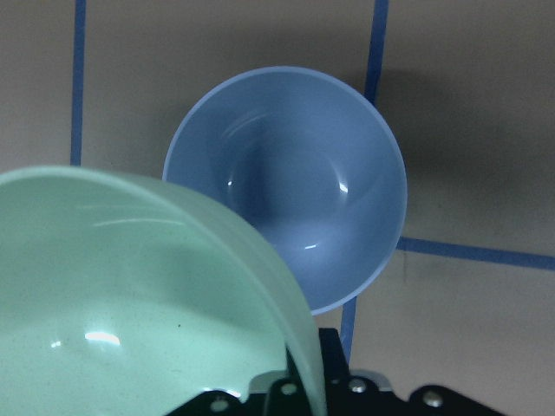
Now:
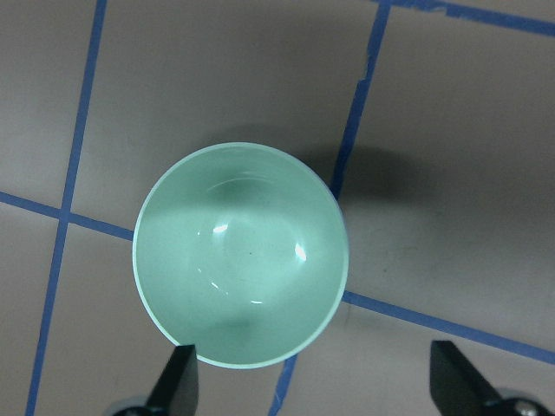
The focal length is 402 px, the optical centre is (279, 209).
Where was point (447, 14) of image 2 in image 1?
out of view
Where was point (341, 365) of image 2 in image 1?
[405, 323]
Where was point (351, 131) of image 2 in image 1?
[377, 53]
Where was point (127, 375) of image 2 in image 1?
hidden
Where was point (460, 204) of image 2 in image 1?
[516, 114]
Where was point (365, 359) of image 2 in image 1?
[432, 311]
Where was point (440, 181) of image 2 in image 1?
[489, 91]
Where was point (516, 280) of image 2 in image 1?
out of view
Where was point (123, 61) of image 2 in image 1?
[111, 24]
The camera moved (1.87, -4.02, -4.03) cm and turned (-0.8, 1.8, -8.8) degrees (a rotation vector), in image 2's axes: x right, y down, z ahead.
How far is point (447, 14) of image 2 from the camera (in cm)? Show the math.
Match in image 1: out of view, so can't triangulate
Depth by eye ≈ 30.7 cm
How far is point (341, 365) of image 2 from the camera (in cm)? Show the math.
Match in image 1: (405, 323)
Lens distortion: small
Without the rotation = (405, 323) rotated by (0.8, -1.8, 8.8) degrees = (373, 333)
Shift in x = 373 - 341 = 32 px
Pixels from centre = 373 - 279 = 94 px
Depth = (focal length · move right - pixels from centre · move ahead) / shift = (402 · 1.87 - 94 · (-4.03)) / 32 = (751.74 - (-378.82)) / 32 = 1130.56 / 32 = 35.3 cm
